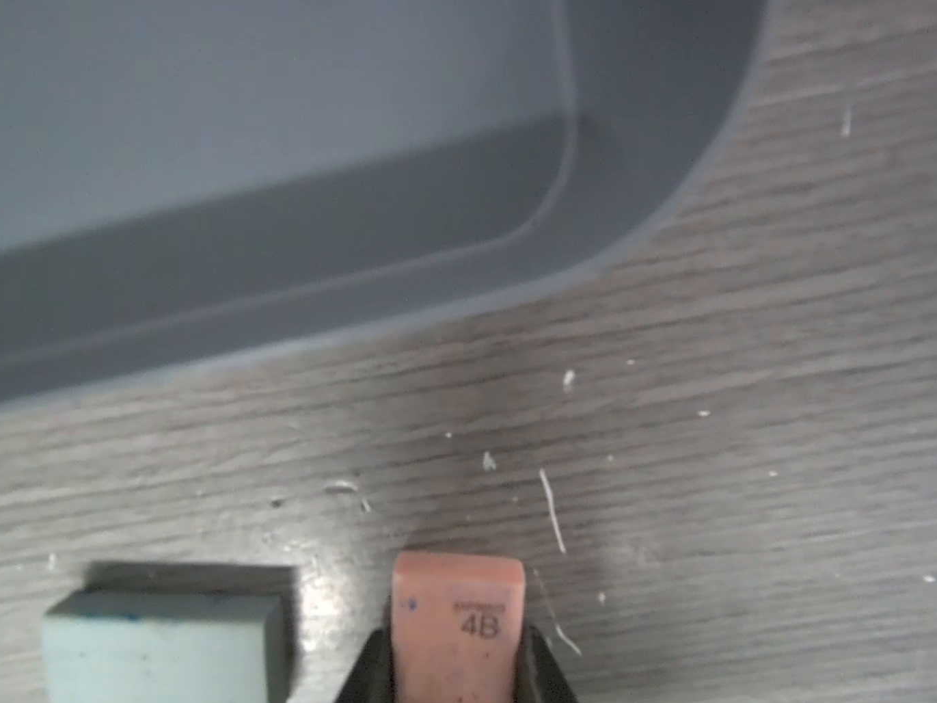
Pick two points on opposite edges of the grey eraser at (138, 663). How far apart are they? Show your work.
Physical span ≈ 4.7 cm
Opposite edges: (44, 661), (286, 668)
Span in pixels = √((286 − 44)² + (668 − 661)²) = 242 px
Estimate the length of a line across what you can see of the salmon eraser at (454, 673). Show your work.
Physical span ≈ 2.2 cm
Opposite edges: (394, 672), (515, 674)
Span in pixels = √((515 − 394)² + (674 − 672)²) = 121 px
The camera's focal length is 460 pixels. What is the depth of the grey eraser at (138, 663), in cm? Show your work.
Depth = focal length × physical span ÷ span in pixels = 460 × 4.7 ÷ 242 = 8.9 cm
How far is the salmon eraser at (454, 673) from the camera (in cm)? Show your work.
Depth = focal length × physical span ÷ span in pixels = 460 × 2.2 ÷ 121 = 8.4 cm
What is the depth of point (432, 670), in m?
0.083
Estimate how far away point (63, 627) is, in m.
0.090
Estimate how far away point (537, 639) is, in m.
0.088
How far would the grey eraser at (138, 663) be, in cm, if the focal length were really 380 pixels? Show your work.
Depth = focal length × physical span ÷ span in pixels = 380 × 4.7 ÷ 242 = 7.4 cm
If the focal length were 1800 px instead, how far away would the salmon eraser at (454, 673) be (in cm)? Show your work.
Depth = focal length × physical span ÷ span in pixels = 1800 × 2.2 ÷ 121 = 32.7 cm
